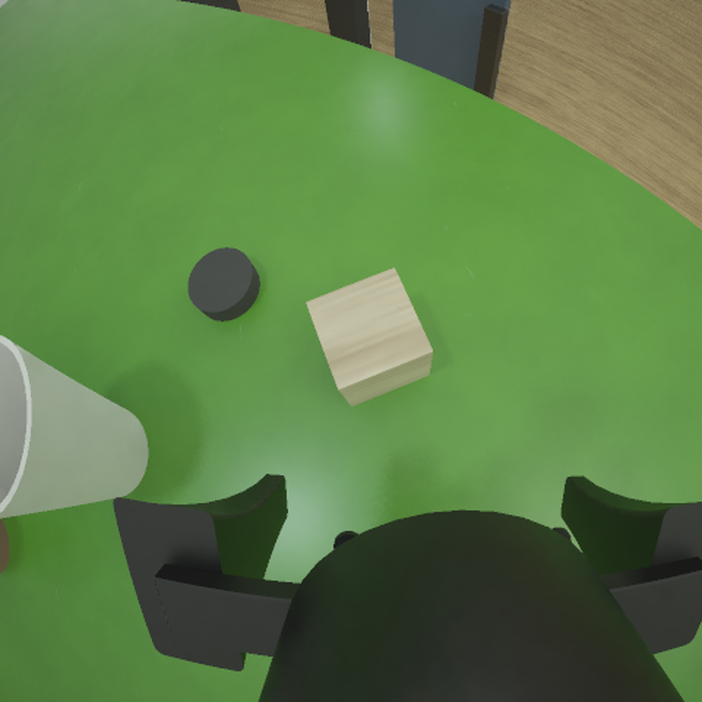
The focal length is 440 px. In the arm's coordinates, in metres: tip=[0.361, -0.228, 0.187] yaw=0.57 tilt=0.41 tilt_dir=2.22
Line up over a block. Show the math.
Block: pixel (372, 337)
Where the gripper would land: (420, 491)
Gap right in the picture ~ -0.023 m
Gap up in the picture ~ 0.068 m
Picture right, in the arm's axes = (cos(yaw), sin(yaw)) = (cos(0.57), sin(0.57)) = (0.842, 0.540)
Picture up, in the arm's axes = (-sin(yaw), cos(yaw)) = (-0.540, 0.842)
Move = gap right * picture right + gap up * picture up = -0.023 * (0.842, 0.540) + 0.068 * (-0.540, 0.842) = (-0.056, 0.045) m
New position = tip + move = (0.361, -0.228) + (-0.056, 0.045) = (0.305, -0.183) m
Length of the move = sqrt((-0.056)**2 + 0.045**2) = 0.072 m
Lined up to begin with (within 0.02 m)? 0.072 >= 0.02, so no
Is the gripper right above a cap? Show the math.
Cap: pixel (224, 284)
Where the gripper would land: (420, 491)
Gap right in the picture ~ -0.113 m
Gap up in the picture ~ 0.111 m
Picture right, in the arm's axes = (cos(yaw), sin(yaw)) = (cos(0.57), sin(0.57)) = (0.842, 0.540)
Picture up, in the arm's axes = (-sin(yaw), cos(yaw)) = (-0.540, 0.842)
Move = gap right * picture right + gap up * picture up = -0.113 * (0.842, 0.540) + 0.111 * (-0.540, 0.842) = (-0.155, 0.032) m
New position = tip + move = (0.361, -0.228) + (-0.155, 0.032) = (0.206, -0.196) m
Length of the move = sqrt((-0.155)**2 + 0.032**2) = 0.158 m
Lined up (within 0.02 m)? 0.158 >= 0.02, so no
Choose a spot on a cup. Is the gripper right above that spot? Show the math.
Cup: pixel (59, 442)
Where the gripper would land: (420, 491)
Gap right in the picture ~ -0.150 m
Gap up in the picture ~ 0.008 m
Picture right, in the arm's axes = (cos(yaw), sin(yaw)) = (cos(0.57), sin(0.57)) = (0.842, 0.540)
Picture up, in the arm's axes = (-sin(yaw), cos(yaw)) = (-0.540, 0.842)
Move = gap right * picture right + gap up * picture up = -0.150 * (0.842, 0.540) + 0.008 * (-0.540, 0.842) = (-0.131, -0.074) m
New position = tip + move = (0.361, -0.228) + (-0.131, -0.074) = (0.230, -0.302) m
Length of the move = sqrt((-0.131)**2 + (-0.074)**2) = 0.150 m
Lined up (within 0.02 m)? 0.150 >= 0.02, so no
